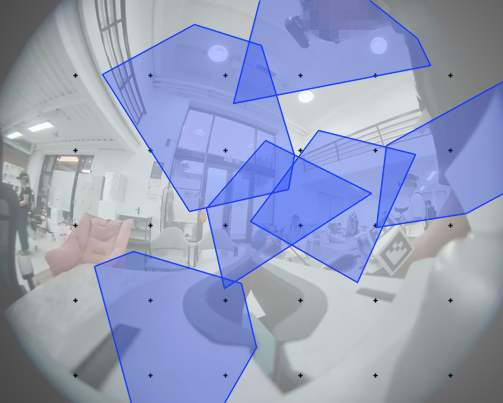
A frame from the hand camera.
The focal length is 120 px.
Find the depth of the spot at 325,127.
It's roughly 4.07 m from the lens.
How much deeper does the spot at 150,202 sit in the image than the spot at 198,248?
1.14 m, approximately.
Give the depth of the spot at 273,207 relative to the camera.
About 4.56 m from the camera.
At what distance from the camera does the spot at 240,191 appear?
That's 4.00 m.
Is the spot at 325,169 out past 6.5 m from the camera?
No
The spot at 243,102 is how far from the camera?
I'd say 3.53 m.
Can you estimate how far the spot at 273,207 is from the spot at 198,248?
Looks like 3.57 m.
